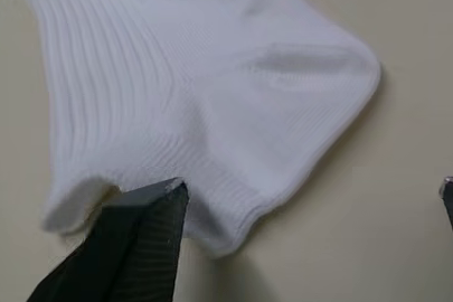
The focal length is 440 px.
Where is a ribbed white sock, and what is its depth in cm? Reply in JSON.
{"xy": [192, 69], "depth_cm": 13.6}
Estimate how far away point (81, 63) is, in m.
0.148
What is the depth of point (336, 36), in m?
0.130
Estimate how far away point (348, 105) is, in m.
0.118
